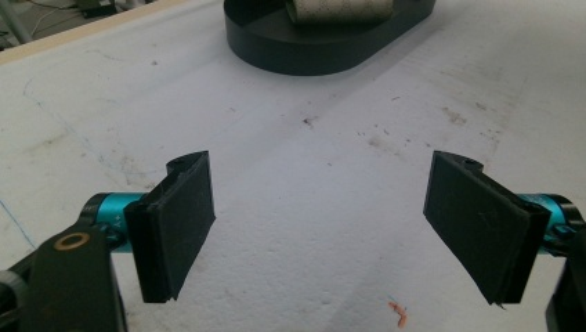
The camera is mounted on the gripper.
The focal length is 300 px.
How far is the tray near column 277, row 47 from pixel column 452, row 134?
15.5 centimeters
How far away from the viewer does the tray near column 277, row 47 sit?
24.9 centimeters
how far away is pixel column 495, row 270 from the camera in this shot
7.4 centimeters
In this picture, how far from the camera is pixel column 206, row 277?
14.7 centimeters
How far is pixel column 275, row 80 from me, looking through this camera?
26.2 centimeters
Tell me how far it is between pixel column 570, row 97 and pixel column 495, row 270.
28.4 centimeters
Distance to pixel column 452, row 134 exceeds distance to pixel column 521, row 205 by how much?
15.5 centimeters
